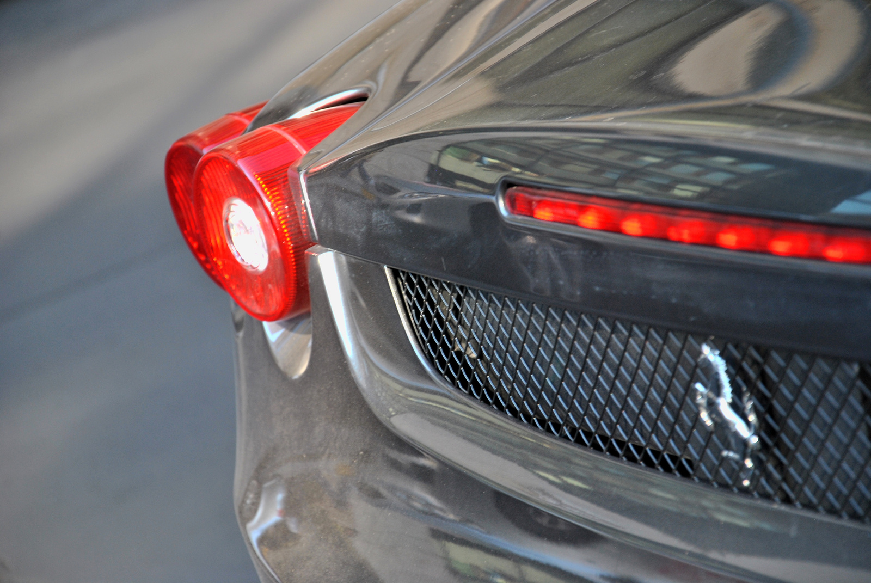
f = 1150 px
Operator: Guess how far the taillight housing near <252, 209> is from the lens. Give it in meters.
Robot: 0.960
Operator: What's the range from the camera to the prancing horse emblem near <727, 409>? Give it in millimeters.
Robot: 783
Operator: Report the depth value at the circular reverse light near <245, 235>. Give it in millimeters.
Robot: 983
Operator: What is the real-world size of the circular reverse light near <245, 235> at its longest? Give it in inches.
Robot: 2.6
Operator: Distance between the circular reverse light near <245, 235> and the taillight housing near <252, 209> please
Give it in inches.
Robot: 1.3
